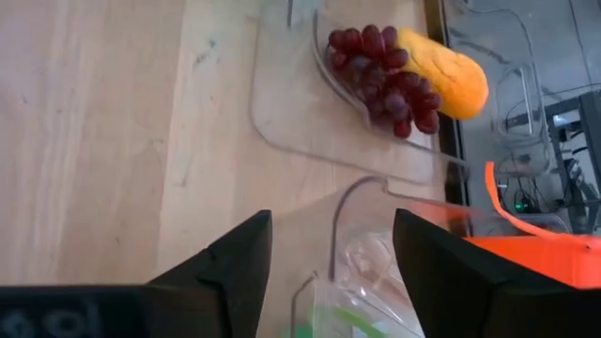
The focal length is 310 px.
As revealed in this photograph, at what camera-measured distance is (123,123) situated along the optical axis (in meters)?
0.188

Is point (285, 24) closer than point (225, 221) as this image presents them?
No

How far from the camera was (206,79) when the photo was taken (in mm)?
224

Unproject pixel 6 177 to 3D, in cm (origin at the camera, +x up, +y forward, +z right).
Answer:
(-0.4, 15.4, -15.1)

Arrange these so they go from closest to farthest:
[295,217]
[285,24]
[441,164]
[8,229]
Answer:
[8,229] < [295,217] < [285,24] < [441,164]

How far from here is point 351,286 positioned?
25.6 cm

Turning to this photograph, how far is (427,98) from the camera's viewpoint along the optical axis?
271 mm

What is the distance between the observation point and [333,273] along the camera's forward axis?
0.815ft

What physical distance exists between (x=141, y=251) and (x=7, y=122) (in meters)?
0.097

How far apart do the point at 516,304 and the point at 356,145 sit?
24.6 cm

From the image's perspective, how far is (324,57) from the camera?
0.962 ft

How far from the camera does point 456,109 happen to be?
1.014 feet

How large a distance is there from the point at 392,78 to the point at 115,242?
0.794ft

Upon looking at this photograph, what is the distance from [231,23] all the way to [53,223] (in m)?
0.186

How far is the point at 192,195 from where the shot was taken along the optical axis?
0.202 meters

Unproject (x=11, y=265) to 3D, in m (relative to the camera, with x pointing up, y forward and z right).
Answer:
(-0.047, 0.149, -0.143)

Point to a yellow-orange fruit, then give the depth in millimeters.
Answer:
(446, 76), 292 millimeters

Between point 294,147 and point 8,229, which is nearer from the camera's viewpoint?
point 8,229
